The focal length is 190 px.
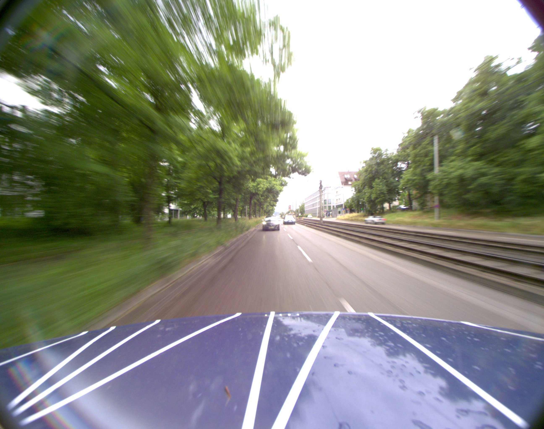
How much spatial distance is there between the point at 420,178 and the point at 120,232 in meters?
33.6

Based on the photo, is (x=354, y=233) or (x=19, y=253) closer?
(x=19, y=253)

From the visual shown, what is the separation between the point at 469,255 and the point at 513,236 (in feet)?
40.4

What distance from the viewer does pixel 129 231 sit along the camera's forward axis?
13143 mm

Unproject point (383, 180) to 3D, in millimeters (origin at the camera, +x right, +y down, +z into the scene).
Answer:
(22656, -7421, 39018)

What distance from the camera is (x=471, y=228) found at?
17.6m

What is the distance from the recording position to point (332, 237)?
13297mm

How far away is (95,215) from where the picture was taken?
9.92 metres

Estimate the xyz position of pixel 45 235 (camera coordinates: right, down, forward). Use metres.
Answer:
(-10.25, 0.87, 8.62)

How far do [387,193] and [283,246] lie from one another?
3510 centimetres

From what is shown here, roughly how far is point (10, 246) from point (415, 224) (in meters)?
33.8

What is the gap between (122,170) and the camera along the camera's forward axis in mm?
4039

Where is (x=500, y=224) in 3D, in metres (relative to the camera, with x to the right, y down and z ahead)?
(18.74, 0.61, 15.71)

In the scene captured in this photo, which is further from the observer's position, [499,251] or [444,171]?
[444,171]

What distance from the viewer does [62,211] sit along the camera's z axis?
28.1ft

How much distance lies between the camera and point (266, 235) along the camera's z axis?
14892 millimetres

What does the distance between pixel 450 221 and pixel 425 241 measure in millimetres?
13573

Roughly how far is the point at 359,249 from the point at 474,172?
58.2 ft

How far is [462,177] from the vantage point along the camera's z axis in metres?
18.3

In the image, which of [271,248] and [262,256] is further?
[271,248]

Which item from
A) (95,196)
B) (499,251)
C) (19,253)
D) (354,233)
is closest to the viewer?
(19,253)

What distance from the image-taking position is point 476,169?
17.6 metres

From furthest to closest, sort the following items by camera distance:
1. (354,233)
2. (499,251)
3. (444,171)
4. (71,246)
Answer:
(444,171), (354,233), (71,246), (499,251)
